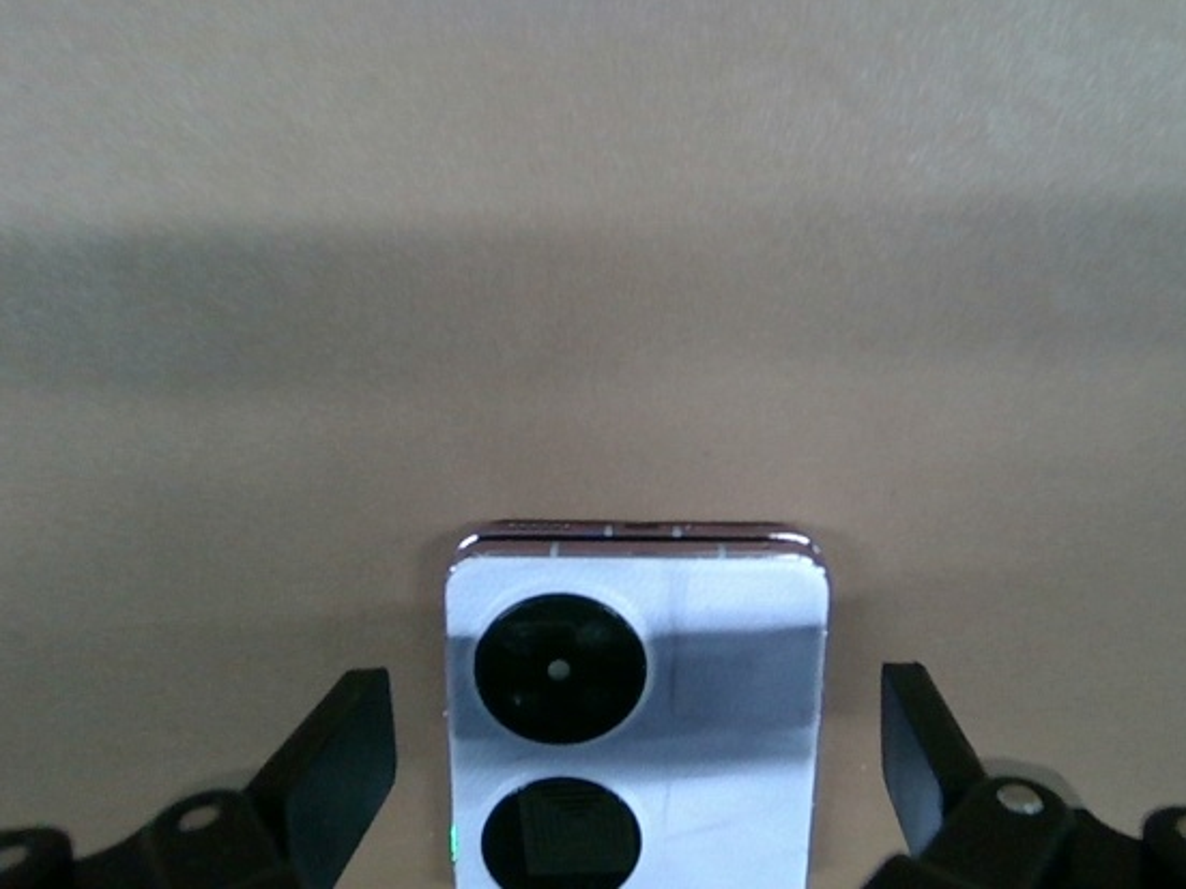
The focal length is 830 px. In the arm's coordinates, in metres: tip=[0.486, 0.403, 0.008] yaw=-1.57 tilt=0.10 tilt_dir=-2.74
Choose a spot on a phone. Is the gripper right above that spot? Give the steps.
Phone: pixel (637, 664)
Spot straight below the gripper: (638, 679)
Gap right in the image: about 0.000 m
Gap up in the image: about 0.009 m
Image right, in the arm's axes = (cos(yaw), sin(yaw)) = (cos(-1.57), sin(-1.57)) = (0.001, -1.000)
Image up, in the arm's axes = (-sin(yaw), cos(yaw)) = (1.000, 0.001)
Move = gap right * image right + gap up * image up = 0.000 * (0.001, -1.000) + 0.009 * (1.000, 0.001) = (0.009, 0.000) m
Goal = tip + move = (0.486, 0.403) + (0.009, 0.000) = (0.495, 0.403) m
Distance to move = sqrt(0.009^2 + 0.000^2) = 0.009 m
Lined up (within 0.02 m)? 0.009 < 0.02, so yes
